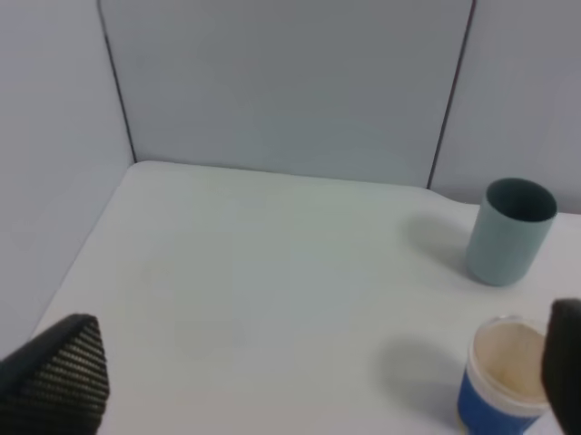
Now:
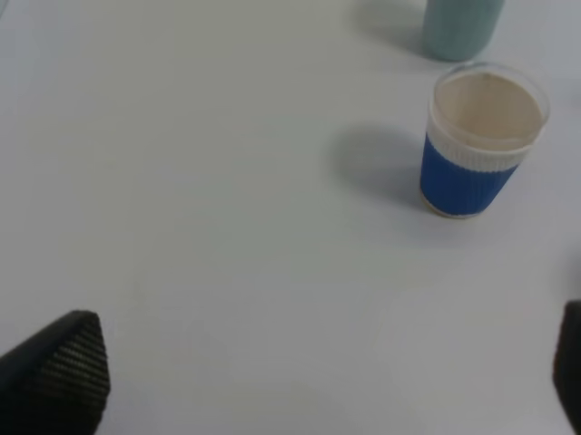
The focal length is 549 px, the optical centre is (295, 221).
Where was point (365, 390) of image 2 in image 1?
out of view
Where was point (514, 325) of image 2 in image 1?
out of view
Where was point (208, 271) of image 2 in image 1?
out of view
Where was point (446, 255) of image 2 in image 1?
out of view
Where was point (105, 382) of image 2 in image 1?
on the gripper
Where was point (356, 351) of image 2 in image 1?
out of view
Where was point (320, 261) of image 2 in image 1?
out of view
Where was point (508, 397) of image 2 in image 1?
out of view
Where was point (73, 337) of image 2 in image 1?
on the gripper
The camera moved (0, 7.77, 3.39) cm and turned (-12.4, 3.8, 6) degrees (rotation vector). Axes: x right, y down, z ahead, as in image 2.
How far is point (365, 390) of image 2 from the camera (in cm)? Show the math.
In image 1: out of view, so can't triangulate
Depth by eye ≈ 29.4 cm
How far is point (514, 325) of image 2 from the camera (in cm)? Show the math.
In image 1: out of view, so can't triangulate
Depth by eye ≈ 31.9 cm
